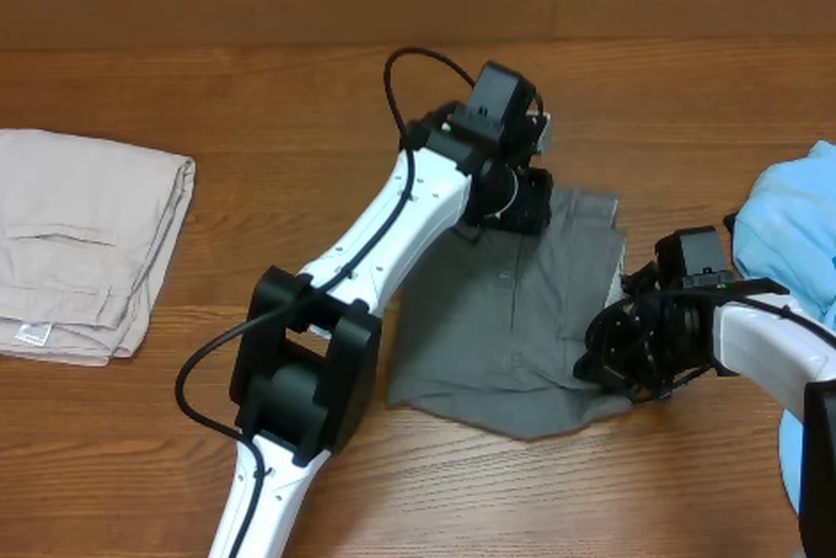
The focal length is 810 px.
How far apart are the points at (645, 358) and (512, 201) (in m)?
0.206
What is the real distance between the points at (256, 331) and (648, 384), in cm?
44.3
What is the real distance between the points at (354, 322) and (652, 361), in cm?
37.0
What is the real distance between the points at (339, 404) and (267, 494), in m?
0.106
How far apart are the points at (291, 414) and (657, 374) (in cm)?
39.5
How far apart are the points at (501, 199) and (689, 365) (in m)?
0.244
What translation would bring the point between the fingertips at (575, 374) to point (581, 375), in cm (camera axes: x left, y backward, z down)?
-0.2, 2.1, 0.1
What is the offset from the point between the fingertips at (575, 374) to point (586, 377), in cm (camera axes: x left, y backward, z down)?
-0.6, 3.6, 0.2
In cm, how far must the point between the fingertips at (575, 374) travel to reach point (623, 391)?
8.2
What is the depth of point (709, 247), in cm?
75.7
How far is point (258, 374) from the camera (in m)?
0.588
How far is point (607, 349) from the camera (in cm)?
82.1
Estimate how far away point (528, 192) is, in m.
0.843
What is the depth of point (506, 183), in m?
0.805
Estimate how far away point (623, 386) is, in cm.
84.2
